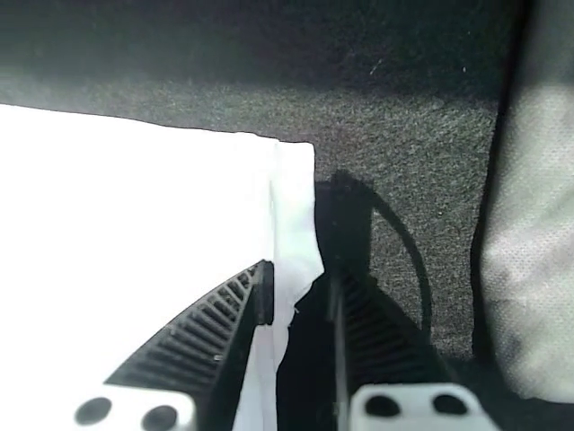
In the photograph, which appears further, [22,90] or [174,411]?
[22,90]

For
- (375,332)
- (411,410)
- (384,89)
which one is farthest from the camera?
(384,89)

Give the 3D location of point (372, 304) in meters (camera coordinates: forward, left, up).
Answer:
(0.111, -0.023, -0.024)

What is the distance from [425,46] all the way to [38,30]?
0.428ft

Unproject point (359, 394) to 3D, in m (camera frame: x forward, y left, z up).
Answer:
(0.077, -0.014, -0.034)

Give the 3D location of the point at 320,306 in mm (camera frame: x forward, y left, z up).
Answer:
(168, -14, -37)

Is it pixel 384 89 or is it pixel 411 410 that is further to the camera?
pixel 384 89

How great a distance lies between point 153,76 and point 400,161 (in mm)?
92

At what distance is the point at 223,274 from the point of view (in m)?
0.147

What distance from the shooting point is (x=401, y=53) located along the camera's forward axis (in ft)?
0.445

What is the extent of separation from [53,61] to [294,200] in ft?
0.315

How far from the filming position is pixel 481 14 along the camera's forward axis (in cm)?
13.1

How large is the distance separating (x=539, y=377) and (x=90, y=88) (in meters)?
0.187

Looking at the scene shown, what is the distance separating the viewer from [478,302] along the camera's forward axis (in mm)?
165

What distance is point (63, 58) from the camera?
140mm

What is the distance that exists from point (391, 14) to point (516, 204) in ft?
0.255

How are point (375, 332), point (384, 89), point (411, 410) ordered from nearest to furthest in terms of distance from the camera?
point (411, 410)
point (375, 332)
point (384, 89)

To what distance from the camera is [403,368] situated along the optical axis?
87 mm

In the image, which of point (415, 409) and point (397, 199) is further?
point (397, 199)

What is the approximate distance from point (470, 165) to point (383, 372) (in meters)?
0.094

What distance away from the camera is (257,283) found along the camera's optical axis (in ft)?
0.408

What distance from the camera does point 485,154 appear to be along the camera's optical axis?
148 mm

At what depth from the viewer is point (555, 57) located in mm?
127
